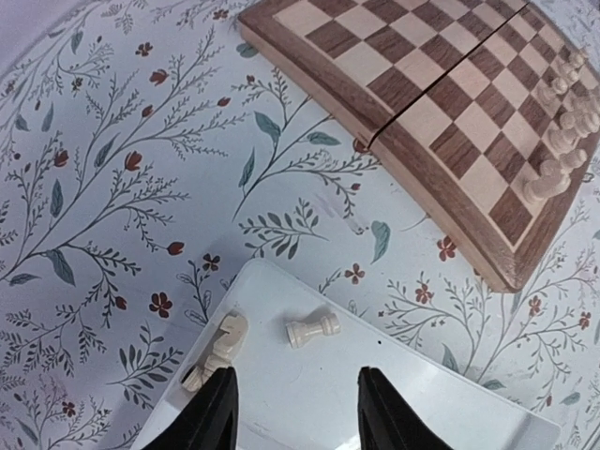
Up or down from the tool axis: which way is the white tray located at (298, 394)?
Move down.
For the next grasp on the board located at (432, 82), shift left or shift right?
Right, judging by the image.
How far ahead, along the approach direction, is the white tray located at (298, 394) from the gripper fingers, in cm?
5.6 cm along the approach axis.
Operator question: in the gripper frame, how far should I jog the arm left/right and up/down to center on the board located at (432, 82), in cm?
Shift 9.5 cm to the right and 9.0 cm up.
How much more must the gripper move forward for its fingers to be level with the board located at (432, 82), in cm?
16.1 cm more.
